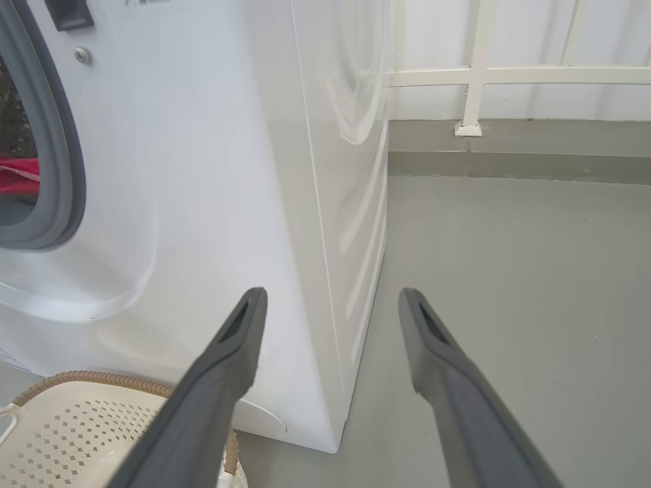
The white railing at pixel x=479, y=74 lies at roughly 97.3cm from the camera.
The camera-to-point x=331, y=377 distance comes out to 31.6cm.
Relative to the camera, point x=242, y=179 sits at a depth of 17.1cm.
